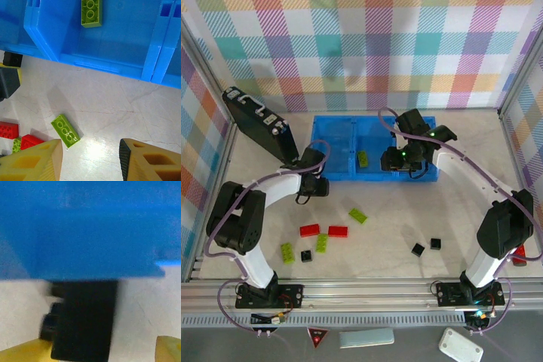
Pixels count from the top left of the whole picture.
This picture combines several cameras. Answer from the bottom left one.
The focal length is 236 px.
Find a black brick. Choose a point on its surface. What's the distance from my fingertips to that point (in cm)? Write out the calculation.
Where the fingertips would meet: at (106, 349), depth ≈ 9.3 cm
Black brick: at (82, 322), depth ≈ 8.0 cm
Forward = object depth - fingertip depth = 8.0 - 9.3 = -1.3 cm
Right of the fingertips ≈ -0.8 cm
Down from the fingertips ≈ -1.4 cm
Distance = √(forward² + right² + down²) = √((-1.3)² + (-0.8)² + (-1.4)²) = 2.1 cm
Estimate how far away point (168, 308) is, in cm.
11.0
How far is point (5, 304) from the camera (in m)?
0.11
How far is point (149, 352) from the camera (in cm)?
11.0
